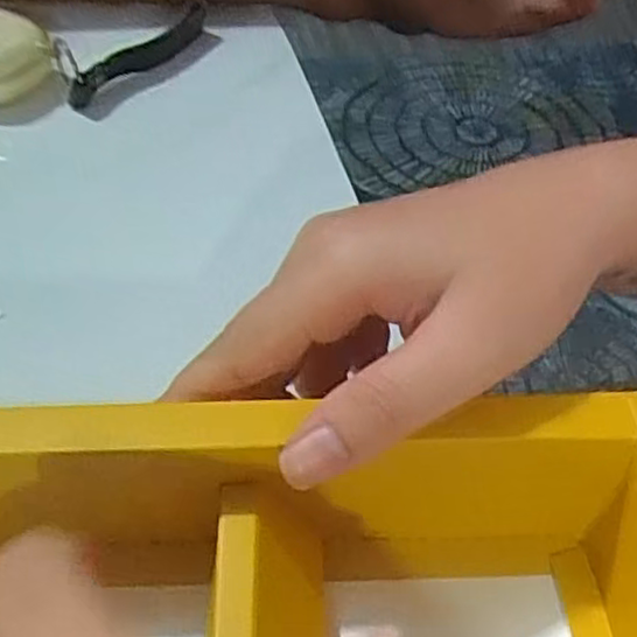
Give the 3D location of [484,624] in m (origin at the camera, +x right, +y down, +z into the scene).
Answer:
(0.050, 0.093, 0.238)

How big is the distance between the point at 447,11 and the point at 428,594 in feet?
1.059

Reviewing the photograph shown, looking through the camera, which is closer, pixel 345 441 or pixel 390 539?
pixel 345 441

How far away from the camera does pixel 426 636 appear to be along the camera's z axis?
23.6 centimetres

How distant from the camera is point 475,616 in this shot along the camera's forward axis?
240 millimetres

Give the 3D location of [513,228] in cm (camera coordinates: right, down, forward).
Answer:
(5.1, -2.4, 21.2)

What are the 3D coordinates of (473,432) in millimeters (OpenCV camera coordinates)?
(41, 31, 214)

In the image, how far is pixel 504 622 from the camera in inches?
9.38

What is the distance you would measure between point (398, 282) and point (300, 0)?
1.057 ft

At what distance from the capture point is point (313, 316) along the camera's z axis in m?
0.218

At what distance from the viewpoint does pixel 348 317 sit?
220 millimetres

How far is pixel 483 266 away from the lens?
0.204m

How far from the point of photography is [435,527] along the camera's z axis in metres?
0.253

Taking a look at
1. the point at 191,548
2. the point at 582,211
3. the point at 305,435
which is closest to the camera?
the point at 305,435

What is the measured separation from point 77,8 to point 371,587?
377 mm

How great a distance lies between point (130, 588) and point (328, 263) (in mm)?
116

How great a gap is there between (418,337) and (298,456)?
0.043 m

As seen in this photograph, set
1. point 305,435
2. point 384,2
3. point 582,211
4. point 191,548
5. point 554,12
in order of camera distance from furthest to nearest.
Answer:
point 384,2
point 554,12
point 191,548
point 582,211
point 305,435

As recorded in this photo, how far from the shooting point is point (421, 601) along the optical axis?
242 millimetres

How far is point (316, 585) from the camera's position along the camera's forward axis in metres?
0.244

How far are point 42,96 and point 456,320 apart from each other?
0.282 meters

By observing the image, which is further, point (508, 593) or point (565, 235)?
point (508, 593)

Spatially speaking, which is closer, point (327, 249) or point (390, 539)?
point (327, 249)
